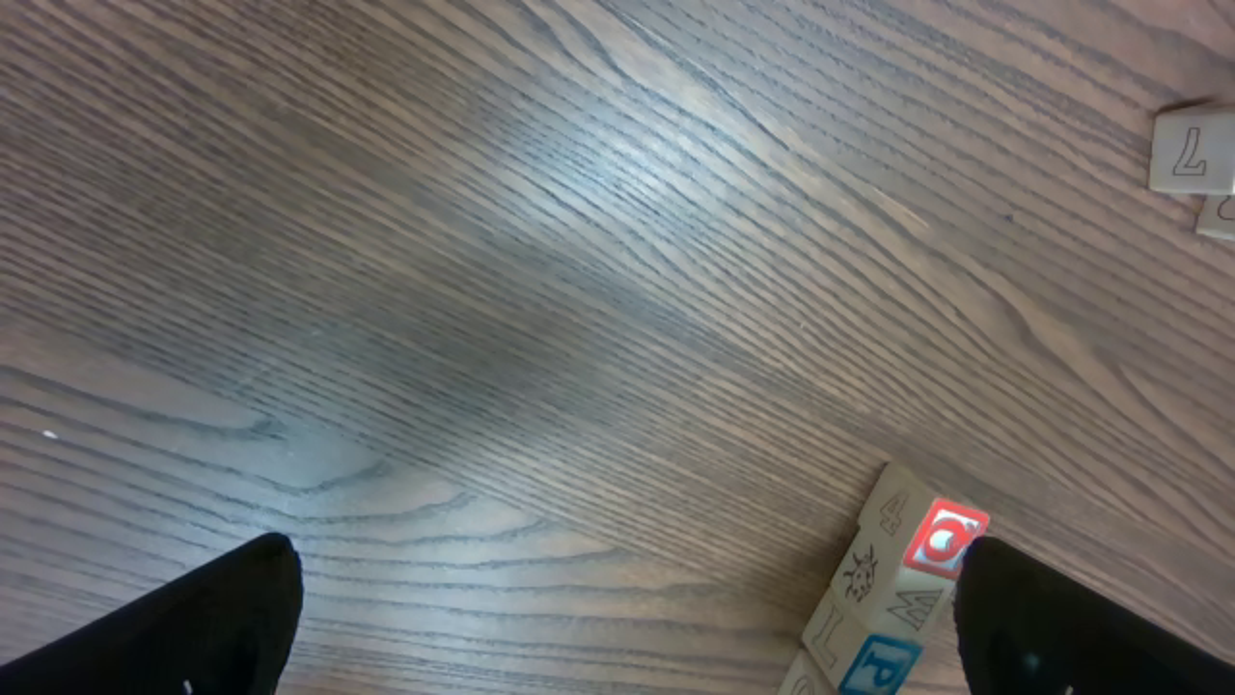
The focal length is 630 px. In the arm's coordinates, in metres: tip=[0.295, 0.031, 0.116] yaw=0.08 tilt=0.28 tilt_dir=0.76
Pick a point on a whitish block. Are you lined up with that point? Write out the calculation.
Whitish block: at (1193, 132)
Spot straight below the gripper: (536, 347)
Error right in the image: about 0.241 m
Error up in the image: about 0.074 m
Image right, in the arm's axes = (cos(yaw), sin(yaw)) = (cos(0.08), sin(0.08)) = (0.997, 0.080)
Image up, in the arm's axes = (-sin(yaw), cos(yaw)) = (-0.080, 0.997)
Move = error right * image right + error up * image up = 0.241 * (0.997, 0.080) + 0.074 * (-0.080, 0.997) = (0.234, 0.093) m
Goal = tip + move = (0.295, 0.031) + (0.234, 0.093) = (0.529, 0.124) m
Length of the move = sqrt(0.234^2 + 0.093^2) = 0.252 m
Lined up (within 0.02 m)? 0.252 >= 0.02, so no
